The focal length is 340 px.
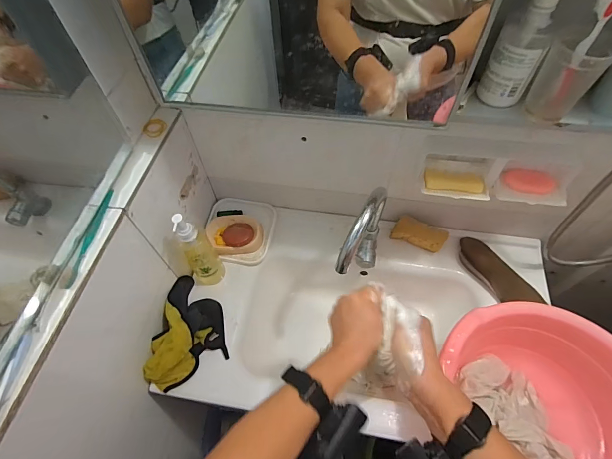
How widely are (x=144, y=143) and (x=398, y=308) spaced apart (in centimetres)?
50.5

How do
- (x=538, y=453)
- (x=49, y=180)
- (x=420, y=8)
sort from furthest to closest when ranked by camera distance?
(x=49, y=180), (x=420, y=8), (x=538, y=453)

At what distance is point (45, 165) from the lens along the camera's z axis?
84.7cm

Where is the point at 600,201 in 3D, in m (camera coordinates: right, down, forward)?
(0.601, -0.056, 0.691)

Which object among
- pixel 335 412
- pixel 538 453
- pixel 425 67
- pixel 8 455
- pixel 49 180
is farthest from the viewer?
pixel 49 180

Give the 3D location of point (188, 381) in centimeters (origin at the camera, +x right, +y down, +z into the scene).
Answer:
(-23.8, 30.7, 68.3)

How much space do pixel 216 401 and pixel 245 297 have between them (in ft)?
0.722

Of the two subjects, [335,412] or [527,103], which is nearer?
[335,412]

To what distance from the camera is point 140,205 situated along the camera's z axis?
569 millimetres

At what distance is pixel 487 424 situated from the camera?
36.0 cm

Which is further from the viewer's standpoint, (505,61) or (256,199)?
(256,199)

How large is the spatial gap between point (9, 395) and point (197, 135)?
57.4cm

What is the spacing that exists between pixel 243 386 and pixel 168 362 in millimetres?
153

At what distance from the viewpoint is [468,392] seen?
58.1 cm

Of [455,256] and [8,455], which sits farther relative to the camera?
[455,256]

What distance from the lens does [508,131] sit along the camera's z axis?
0.566 metres

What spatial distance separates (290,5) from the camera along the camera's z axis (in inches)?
62.19

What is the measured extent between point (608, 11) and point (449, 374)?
1.611 ft

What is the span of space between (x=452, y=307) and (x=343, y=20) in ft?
2.317

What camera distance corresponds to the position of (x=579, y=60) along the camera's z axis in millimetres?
378

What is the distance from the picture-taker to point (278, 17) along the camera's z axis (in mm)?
1617

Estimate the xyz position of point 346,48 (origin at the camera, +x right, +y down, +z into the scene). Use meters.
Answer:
(0.093, -0.416, 0.778)

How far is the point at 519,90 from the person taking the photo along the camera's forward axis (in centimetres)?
45.0
